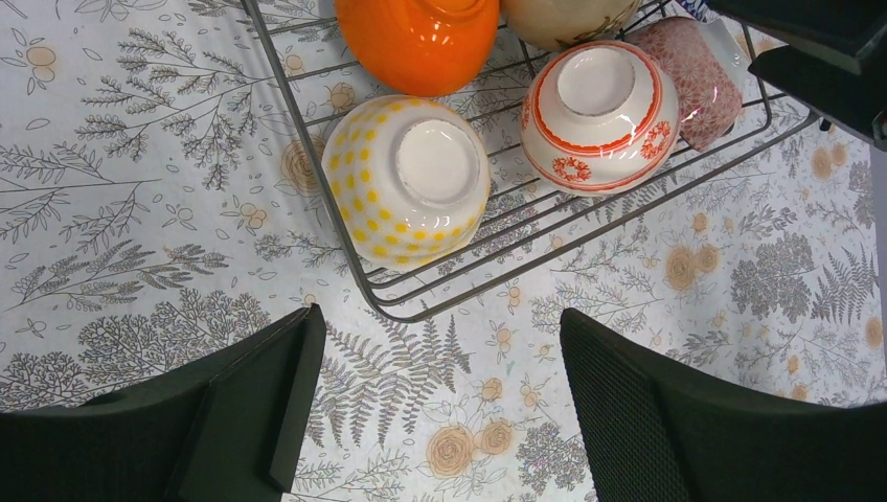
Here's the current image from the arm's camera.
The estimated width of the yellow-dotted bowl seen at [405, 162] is 9.6 centimetres.
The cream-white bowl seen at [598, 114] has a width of 10.2 centimetres.
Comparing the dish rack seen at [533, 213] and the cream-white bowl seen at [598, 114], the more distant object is the dish rack.
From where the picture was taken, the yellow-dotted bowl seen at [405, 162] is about 25.8 centimetres away.
